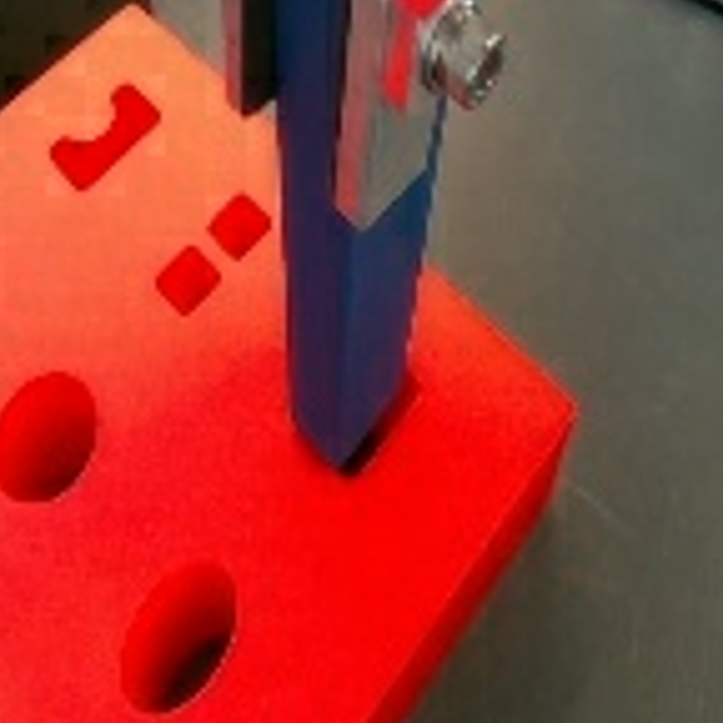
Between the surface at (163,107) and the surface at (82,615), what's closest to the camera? surface at (82,615)
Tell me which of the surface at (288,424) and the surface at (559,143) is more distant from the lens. surface at (559,143)
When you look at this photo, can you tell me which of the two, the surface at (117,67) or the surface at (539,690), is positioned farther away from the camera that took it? surface at (117,67)
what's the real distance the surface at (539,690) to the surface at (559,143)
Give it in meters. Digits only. 0.184
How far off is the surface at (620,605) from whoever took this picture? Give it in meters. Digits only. 0.277
